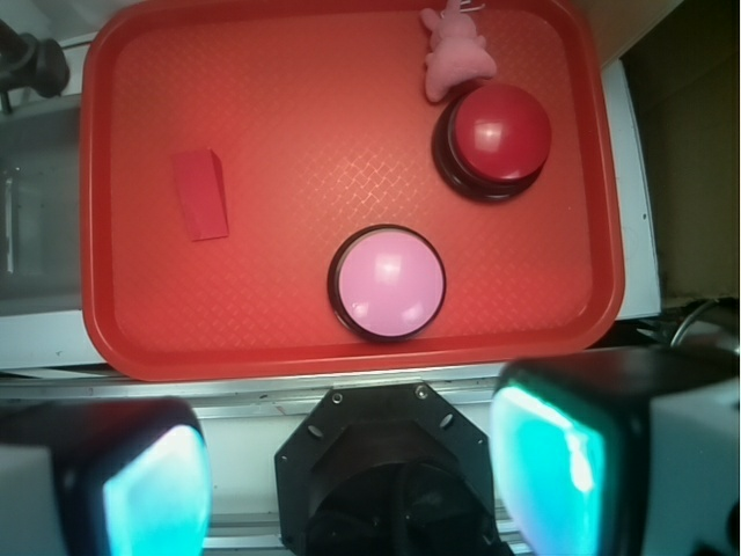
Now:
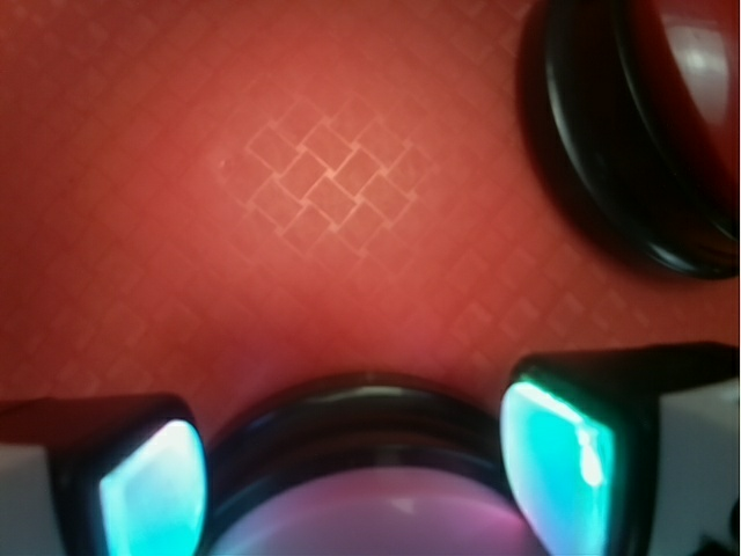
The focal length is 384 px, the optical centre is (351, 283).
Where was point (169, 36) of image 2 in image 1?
[334, 149]
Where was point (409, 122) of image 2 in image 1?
[400, 174]
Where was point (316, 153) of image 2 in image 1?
[373, 182]
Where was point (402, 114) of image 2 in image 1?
[398, 171]
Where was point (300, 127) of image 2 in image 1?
[369, 175]
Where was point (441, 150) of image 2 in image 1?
[409, 181]
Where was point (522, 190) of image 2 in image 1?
[434, 193]
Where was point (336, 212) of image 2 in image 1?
[378, 198]
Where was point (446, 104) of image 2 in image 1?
[411, 169]
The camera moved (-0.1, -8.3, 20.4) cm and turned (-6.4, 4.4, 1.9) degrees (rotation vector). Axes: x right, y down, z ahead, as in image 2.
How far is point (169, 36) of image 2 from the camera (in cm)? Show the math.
Same point in image 1: (334, 149)
Lens distortion: too large to triangulate
Depth by eye ~ 7.8 cm
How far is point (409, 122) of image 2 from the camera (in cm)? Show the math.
Same point in image 1: (400, 174)
Lens distortion: small
Corrected for the turn = (400, 174) rotated by (6.4, -4.4, -1.9) degrees = (367, 126)
Shift in x = 367 - 409 = -42 px
Pixels from centre = 367 - 351 = 16 px
Depth = (focal length * move right - pixels from centre * move ahead) / shift = (384 * (-0.1) - 16 * 20.4) / (-42) = (-38.4 - 326.4) / (-42) = -364.8 / (-42) = 8.7 cm
